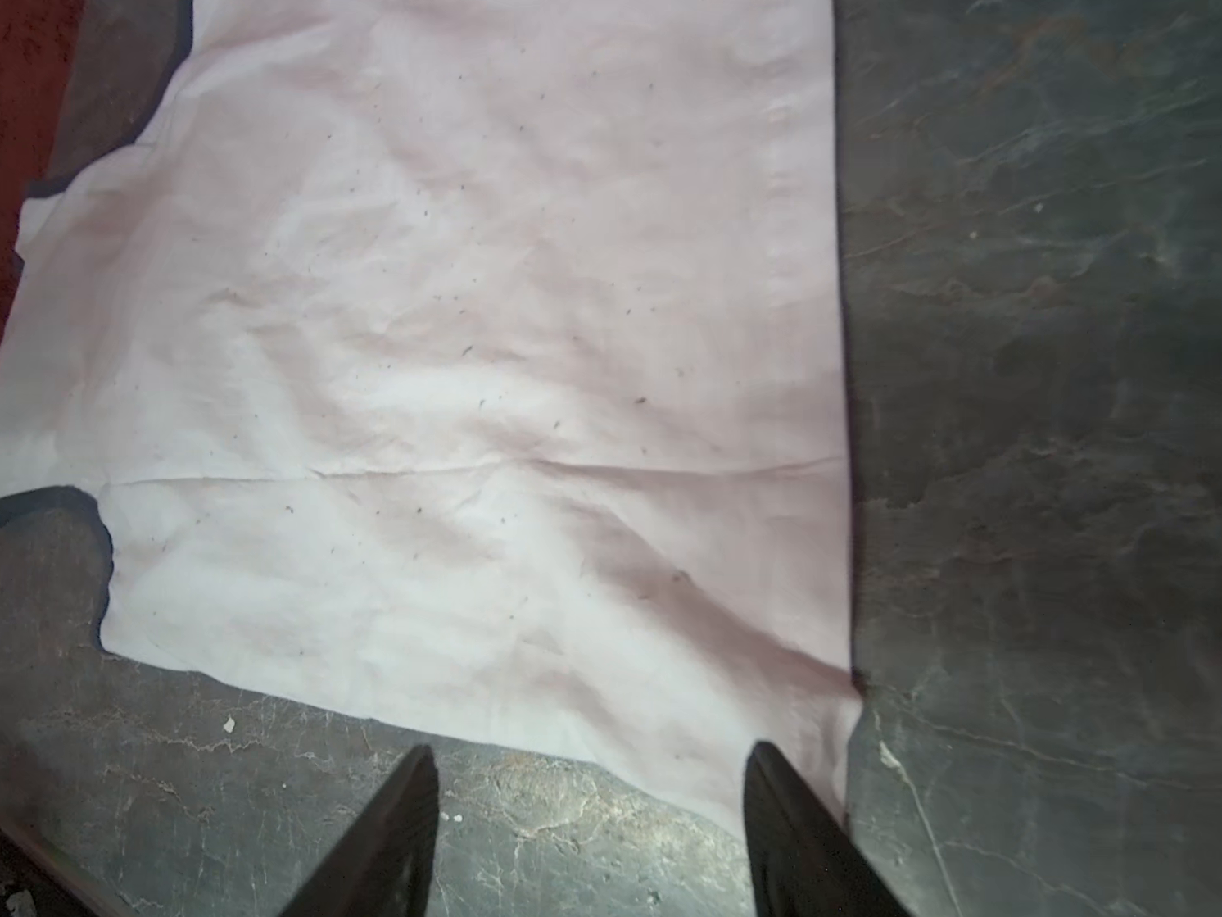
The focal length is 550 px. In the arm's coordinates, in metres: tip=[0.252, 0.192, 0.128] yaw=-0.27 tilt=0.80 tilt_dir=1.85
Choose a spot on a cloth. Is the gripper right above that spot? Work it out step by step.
Cloth: pixel (420, 358)
Spot straight below the gripper: (730, 675)
Gap right in the image ≈ -0.147 m
Gap up in the image ≈ 0.135 m
Image right, in the arm's axes = (cos(yaw), sin(yaw)) = (cos(-0.27), sin(-0.27)) = (0.964, -0.267)
Image up, in the arm's axes = (-sin(yaw), cos(yaw)) = (0.267, 0.964)
Move = gap right × image right + gap up × image up = -0.147 × (0.964, -0.267) + 0.135 × (0.267, 0.964) = (-0.106, 0.169) m
Goal = tip + move = (0.252, 0.192) + (-0.106, 0.169) = (0.146, 0.361) m
Length of the move = √((-0.106)² + 0.169²) = 0.199 m
Lined up (within 0.02 m)? 0.199 ≥ 0.02, so no
